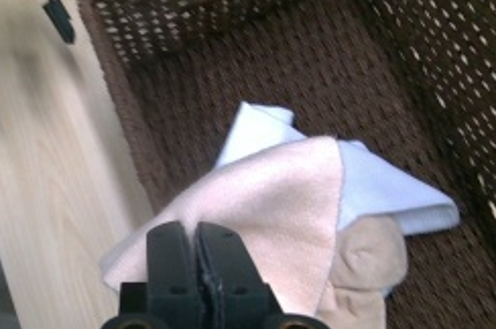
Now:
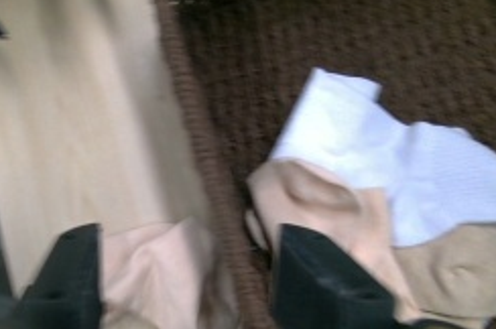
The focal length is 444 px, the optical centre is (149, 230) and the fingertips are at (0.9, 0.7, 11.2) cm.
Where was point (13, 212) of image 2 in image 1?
[8, 237]
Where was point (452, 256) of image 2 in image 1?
[354, 242]
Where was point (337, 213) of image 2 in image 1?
[262, 214]
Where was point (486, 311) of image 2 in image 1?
[383, 283]
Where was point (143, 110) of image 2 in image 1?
[108, 145]
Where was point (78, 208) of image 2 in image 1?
[61, 228]
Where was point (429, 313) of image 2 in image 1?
[341, 288]
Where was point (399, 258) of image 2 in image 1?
[314, 246]
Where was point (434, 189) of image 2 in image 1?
[338, 191]
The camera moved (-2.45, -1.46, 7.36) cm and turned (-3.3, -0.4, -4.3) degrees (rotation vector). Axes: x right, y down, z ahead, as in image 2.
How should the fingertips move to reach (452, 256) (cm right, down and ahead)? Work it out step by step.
In image 1: (354, 242)
Lens distortion: small
Corrected for the turn = (354, 242) rotated by (3.3, 0.4, 4.3) degrees = (357, 232)
Disparity in x = 357 - 452 = -95 px
Pixels from centre = 357 - 149 = 208 px
Depth = (focal length × move right - pixels from centre × move ahead) / disparity = (444 × (-2.45) - 208 × 7.36) / (-95) = (-1087.8 - 1530.88) / (-95) = -2618.68 / (-95) = 27.6 cm
Right of the camera ≈ 19.0 cm
Down from the camera ≈ 1.6 cm
From the fingertips = (right, down, depth) - fingertips = (19.0, 1.6, 27.6) - (0.9, 0.7, 11.2) = (18.1, 0.9, 16.4) cm
Would the fingertips close on that exact spot? no
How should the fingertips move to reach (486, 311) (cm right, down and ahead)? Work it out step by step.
In image 1: (383, 283)
Lens distortion: small
Corrected for the turn = (383, 283) rotated by (3.3, 0.4, 4.3) degrees = (382, 275)
Disparity in x = 382 - 486 = -104 px
Pixels from centre = 382 - 149 = 233 px
Depth = (focal length × move right - pixels from centre × move ahead) / disparity = (444 × (-2.45) - 233 × 7.36) / (-104) = (-1087.8 - 1714.88) / (-104) = -2802.68 / (-104) = 26.9 cm
Right of the camera ≈ 20.7 cm
Down from the camera ≈ 5.0 cm
From the fingertips = (right, down, depth) - fingertips = (20.7, 5.0, 26.9) - (0.9, 0.7, 11.2) = (19.8, 4.3, 15.7) cm
Would the fingertips close on that exact spot? no
